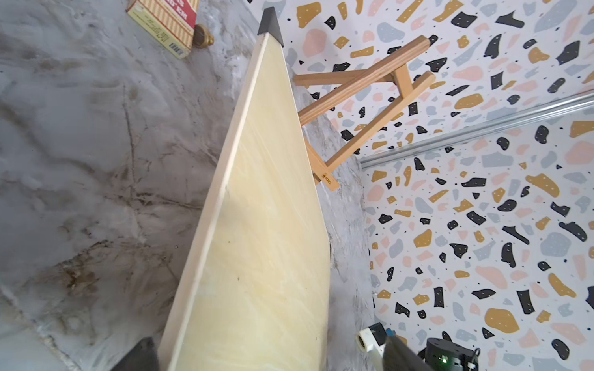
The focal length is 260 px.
How far is the point at (288,226) from where the picture was taken in inches? Leave out the unit.
7.2

How far is the point at (193,32) from where the picture was taken in inches? Leave out the unit.
12.4

How far is the point at (566,317) from where the picture was taken in inches? Leave out the unit.
24.0

How far is the point at (342,295) from where the picture was taken in inches? Leave out the unit.
24.6

How far is the point at (111,155) from where the picture was taken in inches? Leave out the unit.
8.7

